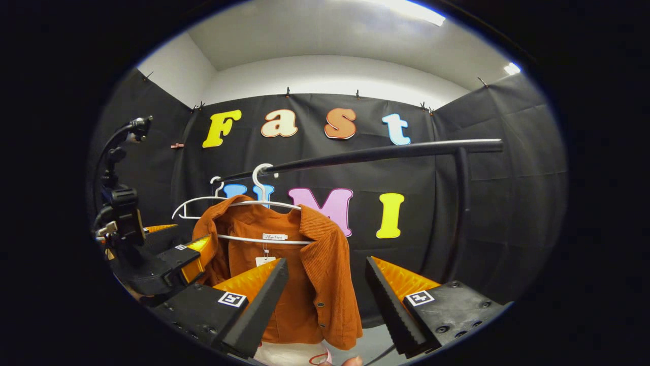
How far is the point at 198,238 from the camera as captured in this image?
0.250 m

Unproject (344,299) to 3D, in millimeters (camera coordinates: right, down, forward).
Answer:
(45, 328, 325)

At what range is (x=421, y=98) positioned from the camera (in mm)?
1171

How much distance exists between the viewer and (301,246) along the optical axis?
355 mm

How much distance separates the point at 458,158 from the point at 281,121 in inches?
39.75

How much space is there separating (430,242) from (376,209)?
526mm

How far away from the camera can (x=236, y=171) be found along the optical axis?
848 millimetres

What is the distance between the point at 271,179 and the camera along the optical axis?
857 mm

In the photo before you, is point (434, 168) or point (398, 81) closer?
point (434, 168)

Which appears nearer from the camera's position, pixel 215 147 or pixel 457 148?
pixel 457 148

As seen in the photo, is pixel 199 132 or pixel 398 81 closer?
pixel 199 132

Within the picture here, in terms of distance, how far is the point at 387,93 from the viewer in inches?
44.50

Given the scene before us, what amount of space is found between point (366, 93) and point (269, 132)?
2.785ft

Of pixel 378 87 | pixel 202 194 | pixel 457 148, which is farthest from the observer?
pixel 378 87

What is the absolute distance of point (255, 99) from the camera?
93.8 centimetres

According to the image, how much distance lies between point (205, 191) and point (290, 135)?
2.196 feet

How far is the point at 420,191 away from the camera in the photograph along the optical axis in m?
0.939

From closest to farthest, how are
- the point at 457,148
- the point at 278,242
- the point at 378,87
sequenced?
1. the point at 457,148
2. the point at 278,242
3. the point at 378,87

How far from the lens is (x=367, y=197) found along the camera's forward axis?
89.7cm

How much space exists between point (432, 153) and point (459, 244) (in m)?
0.124

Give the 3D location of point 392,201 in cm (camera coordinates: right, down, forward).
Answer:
(39.5, 9.4, 91.2)

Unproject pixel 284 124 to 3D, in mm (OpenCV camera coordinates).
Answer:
(-267, -448, 927)

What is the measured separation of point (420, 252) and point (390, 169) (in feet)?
2.229
